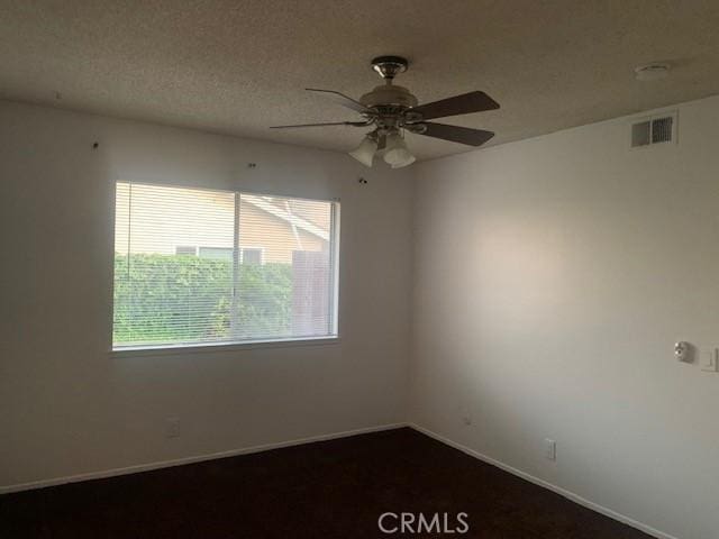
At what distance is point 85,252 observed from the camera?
3.55m

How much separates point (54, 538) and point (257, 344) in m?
1.81

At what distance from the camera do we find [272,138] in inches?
163

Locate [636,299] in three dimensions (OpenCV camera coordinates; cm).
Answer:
(168, 18, 319)

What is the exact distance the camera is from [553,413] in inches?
144

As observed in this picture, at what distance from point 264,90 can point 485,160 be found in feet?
6.63

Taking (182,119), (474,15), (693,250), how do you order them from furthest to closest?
1. (182,119)
2. (693,250)
3. (474,15)

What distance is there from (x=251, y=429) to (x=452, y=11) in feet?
11.1

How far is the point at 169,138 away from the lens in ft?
12.5

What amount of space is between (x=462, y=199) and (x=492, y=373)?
57.6 inches

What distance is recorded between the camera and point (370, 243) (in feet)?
15.6

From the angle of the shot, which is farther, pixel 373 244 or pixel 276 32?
pixel 373 244

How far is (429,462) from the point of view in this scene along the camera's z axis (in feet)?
13.4

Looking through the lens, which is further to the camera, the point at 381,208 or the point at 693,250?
the point at 381,208

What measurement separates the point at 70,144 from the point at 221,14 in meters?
2.01

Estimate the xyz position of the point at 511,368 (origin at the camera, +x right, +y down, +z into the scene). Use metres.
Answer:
(1.15, 0.75, 3.98)

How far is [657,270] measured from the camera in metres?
3.08

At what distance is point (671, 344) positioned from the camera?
3.01 metres

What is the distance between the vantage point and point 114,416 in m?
3.67

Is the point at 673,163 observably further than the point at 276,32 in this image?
Yes

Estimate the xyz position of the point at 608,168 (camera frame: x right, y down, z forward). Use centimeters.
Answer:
(158, -64, 335)

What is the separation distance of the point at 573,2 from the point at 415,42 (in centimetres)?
64

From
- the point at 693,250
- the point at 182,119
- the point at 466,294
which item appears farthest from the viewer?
the point at 466,294
